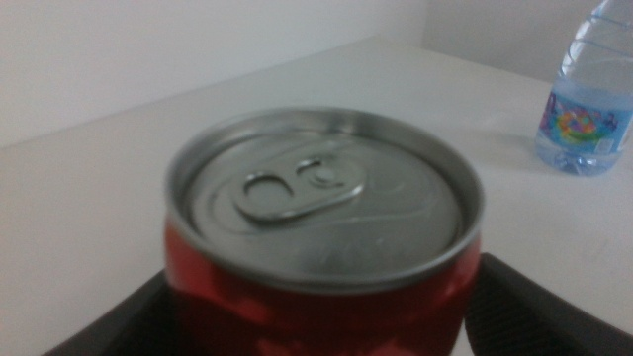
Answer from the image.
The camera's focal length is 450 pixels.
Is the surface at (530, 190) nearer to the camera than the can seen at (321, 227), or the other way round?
The can seen at (321, 227).
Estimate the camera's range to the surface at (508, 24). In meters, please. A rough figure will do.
0.65 m.
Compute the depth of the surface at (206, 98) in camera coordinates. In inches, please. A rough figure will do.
18 in.
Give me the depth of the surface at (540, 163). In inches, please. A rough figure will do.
15 in.
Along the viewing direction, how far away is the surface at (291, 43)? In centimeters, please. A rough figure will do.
58 cm.
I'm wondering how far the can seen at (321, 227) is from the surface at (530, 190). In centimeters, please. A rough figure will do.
17 cm.
